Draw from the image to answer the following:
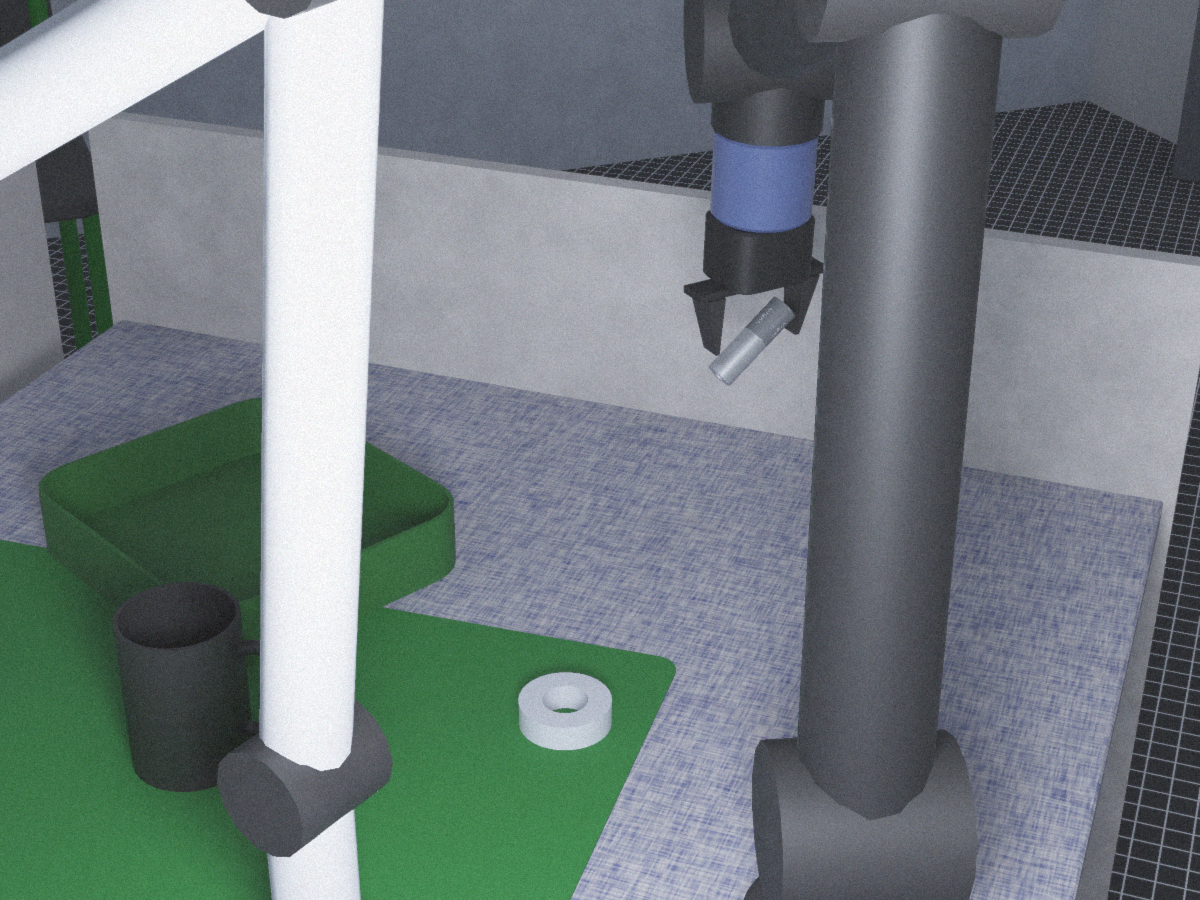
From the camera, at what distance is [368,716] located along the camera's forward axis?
1.01 meters

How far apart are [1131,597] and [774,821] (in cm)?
54.5

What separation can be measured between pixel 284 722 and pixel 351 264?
0.27 m

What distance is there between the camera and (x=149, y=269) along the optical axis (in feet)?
6.13

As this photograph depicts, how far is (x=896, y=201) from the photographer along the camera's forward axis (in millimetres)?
862

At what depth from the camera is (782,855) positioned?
1.01m

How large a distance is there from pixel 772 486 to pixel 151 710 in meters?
0.61

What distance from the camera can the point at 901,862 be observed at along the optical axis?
3.323ft

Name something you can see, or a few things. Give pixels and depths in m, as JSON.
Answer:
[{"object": "battery", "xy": [751, 341], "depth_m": 1.342}, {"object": "mug", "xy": [183, 684], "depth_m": 1.202}]

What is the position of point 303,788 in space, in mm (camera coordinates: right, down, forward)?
(-154, 175, 970)

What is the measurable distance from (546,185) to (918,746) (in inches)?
31.69

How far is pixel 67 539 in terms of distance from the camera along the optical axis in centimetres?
146.5

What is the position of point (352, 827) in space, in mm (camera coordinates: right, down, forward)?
(-135, 206, 1022)

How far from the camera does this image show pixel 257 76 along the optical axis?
3720mm

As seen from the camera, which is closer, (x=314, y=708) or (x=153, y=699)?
(x=314, y=708)

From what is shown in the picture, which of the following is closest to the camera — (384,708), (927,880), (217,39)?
(217,39)

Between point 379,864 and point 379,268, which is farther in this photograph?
point 379,268

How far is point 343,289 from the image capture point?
0.83m
